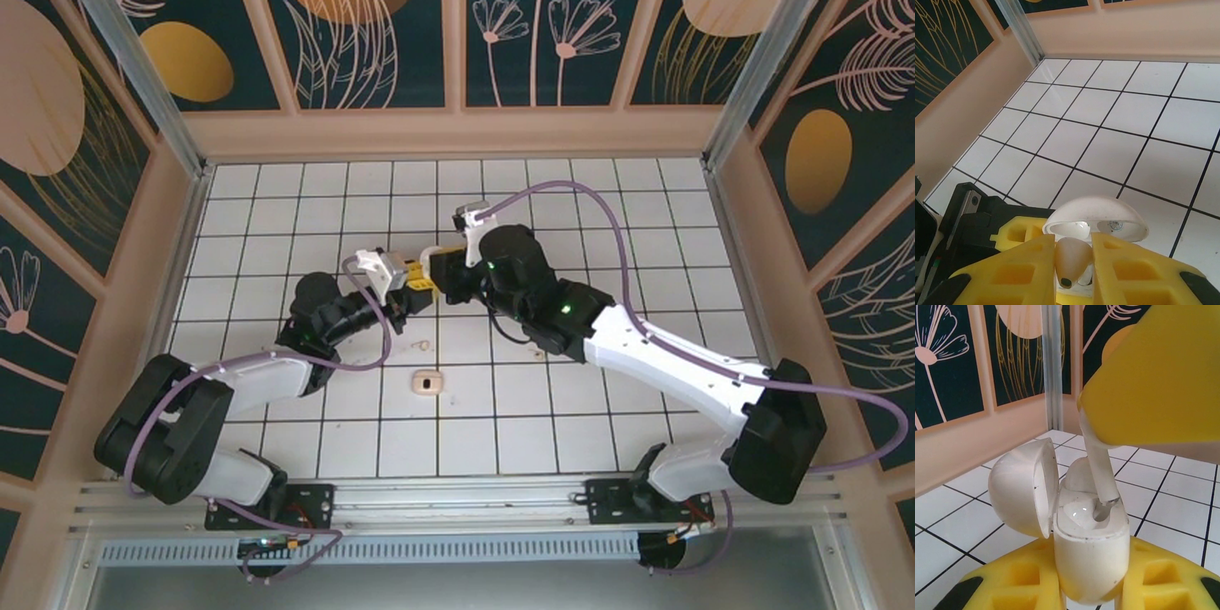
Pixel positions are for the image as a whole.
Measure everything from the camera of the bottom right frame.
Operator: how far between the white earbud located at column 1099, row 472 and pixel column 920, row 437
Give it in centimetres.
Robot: 55 centimetres
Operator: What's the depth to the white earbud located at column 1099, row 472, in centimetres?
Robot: 7 centimetres
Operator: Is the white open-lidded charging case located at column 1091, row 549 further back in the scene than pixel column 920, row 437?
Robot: no
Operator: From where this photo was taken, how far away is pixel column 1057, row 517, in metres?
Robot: 0.07 metres
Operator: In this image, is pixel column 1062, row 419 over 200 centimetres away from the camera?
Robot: no
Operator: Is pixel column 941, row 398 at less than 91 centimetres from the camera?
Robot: yes
